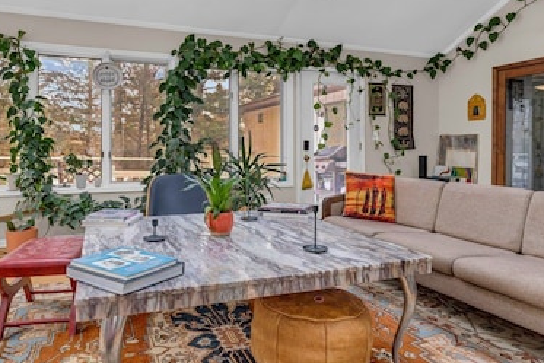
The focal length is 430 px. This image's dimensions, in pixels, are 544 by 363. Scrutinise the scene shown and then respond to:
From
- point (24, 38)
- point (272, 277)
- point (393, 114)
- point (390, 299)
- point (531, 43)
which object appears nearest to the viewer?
point (272, 277)

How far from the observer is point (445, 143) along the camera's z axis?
6082 millimetres

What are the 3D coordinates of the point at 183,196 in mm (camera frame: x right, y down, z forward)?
(-672, 103, 3175)

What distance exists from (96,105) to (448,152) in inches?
182

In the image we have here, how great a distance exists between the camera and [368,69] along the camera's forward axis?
5618mm

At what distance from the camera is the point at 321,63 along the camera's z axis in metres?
5.33

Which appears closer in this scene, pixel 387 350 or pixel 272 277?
pixel 272 277

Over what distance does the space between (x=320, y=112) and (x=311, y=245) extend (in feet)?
12.0

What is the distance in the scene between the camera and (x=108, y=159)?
460 cm

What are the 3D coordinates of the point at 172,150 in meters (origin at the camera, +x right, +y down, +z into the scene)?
(-1.08, -0.34, 4.55)

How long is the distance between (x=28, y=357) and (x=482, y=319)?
8.28ft

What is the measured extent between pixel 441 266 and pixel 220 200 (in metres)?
1.40

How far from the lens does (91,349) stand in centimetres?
219

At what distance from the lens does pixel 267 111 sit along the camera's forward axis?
5.32m

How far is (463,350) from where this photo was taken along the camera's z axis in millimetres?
2251

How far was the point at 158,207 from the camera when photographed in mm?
3102

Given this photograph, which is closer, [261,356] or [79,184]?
[261,356]

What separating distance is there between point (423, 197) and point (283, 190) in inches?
83.4

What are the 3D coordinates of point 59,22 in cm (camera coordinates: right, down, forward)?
(-220, -164, 423)

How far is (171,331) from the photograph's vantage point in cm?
241

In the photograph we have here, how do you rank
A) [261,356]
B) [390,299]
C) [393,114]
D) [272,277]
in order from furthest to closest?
1. [393,114]
2. [390,299]
3. [261,356]
4. [272,277]

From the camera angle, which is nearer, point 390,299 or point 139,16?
point 390,299

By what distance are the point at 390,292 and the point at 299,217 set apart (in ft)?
3.02
